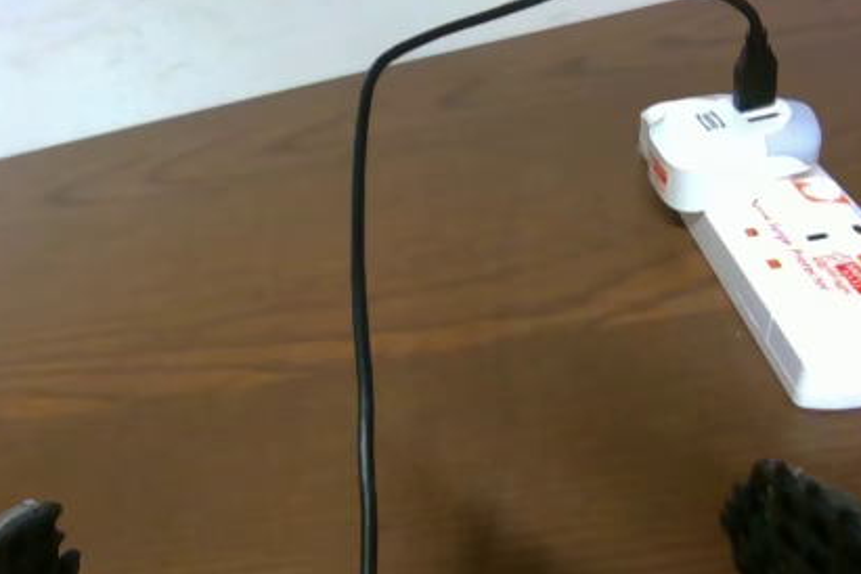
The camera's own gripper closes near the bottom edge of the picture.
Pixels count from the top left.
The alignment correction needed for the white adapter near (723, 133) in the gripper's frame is 15.5 cm to the right and 1.2 cm up.
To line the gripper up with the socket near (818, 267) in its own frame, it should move 17.9 cm to the right and 3.1 cm down.
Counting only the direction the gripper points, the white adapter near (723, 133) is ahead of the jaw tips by 23.4 cm.
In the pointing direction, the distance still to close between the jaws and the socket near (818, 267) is 18.3 cm.
